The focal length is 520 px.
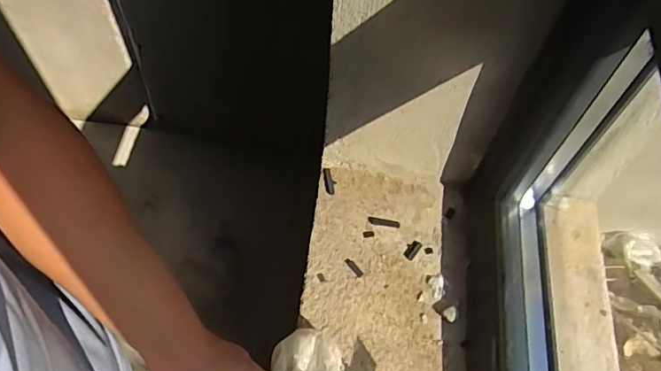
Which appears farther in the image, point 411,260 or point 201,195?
point 201,195

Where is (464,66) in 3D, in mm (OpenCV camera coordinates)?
(140, -124, 564)

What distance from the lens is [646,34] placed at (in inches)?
17.15

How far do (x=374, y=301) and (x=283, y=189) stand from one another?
103.4cm

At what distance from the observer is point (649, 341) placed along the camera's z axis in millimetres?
1428

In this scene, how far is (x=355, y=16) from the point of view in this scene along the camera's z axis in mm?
524

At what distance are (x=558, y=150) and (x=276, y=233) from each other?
1.229m

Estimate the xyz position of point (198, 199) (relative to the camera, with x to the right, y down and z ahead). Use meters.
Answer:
(-0.455, 0.049, 1.747)

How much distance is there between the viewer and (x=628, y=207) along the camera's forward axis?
1703mm

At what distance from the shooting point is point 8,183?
1.149ft

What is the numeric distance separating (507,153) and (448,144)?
7.0 centimetres

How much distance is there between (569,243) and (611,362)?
155 millimetres

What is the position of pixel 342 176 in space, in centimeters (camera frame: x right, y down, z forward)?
(1.6, -1.2, 73.8)

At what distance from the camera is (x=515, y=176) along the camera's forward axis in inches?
24.77

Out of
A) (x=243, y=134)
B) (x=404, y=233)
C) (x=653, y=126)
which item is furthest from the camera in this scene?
(x=243, y=134)

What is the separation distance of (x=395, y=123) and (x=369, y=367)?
294 millimetres

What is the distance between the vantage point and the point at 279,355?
56.0 cm

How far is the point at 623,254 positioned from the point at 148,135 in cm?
165.0

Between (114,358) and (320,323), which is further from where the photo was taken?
(320,323)

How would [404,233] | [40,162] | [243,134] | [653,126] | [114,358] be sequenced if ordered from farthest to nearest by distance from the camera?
[243,134] > [404,233] > [653,126] > [114,358] > [40,162]

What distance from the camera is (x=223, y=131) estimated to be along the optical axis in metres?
1.630

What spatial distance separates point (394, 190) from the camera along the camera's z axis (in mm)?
726

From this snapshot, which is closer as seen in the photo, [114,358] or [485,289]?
[114,358]
